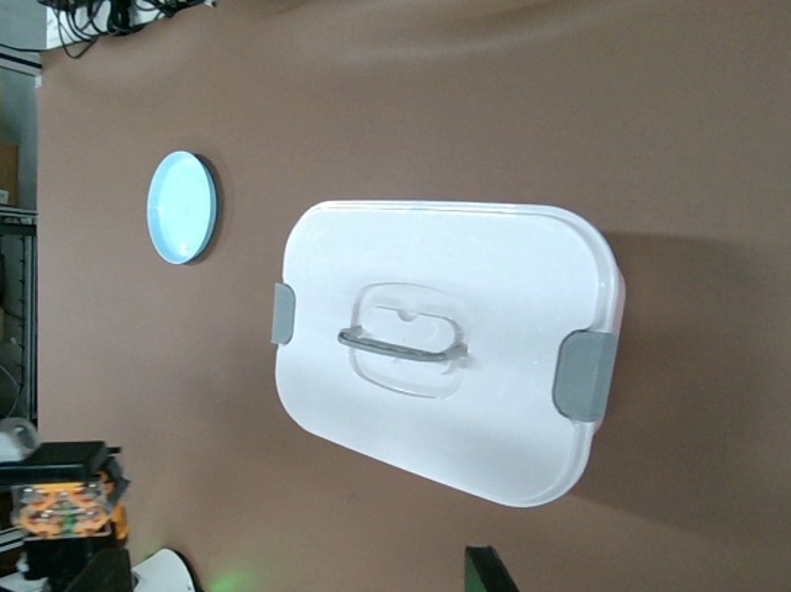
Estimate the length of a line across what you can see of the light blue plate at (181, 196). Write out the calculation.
Physical size ≈ 18.2 cm
Edges: (182, 152), (182, 263)
Size in pixels = 263 - 152 = 111 px
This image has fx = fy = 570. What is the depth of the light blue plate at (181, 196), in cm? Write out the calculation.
Depth = focal length × physical size / size in pixels = 570 × 18.2 / 111 = 93.5 cm
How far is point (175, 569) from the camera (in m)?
1.046
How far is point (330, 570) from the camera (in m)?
0.803
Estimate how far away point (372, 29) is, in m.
0.685
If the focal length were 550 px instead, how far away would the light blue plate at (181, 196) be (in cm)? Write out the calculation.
Depth = focal length × physical size / size in pixels = 550 × 18.2 / 111 = 90.2 cm
